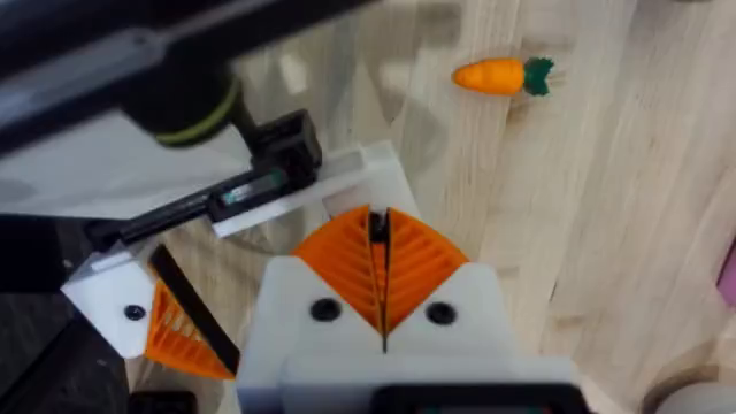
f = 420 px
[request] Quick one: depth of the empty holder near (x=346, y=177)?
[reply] 17.8 cm, roughly.
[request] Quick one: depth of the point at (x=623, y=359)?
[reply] 49.8 cm, roughly.
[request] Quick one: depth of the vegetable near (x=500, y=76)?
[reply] 33.3 cm, roughly.
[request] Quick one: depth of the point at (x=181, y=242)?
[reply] 39.2 cm, roughly.
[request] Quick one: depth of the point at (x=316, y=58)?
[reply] 33.9 cm, roughly.
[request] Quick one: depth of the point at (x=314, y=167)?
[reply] 18.0 cm, roughly.
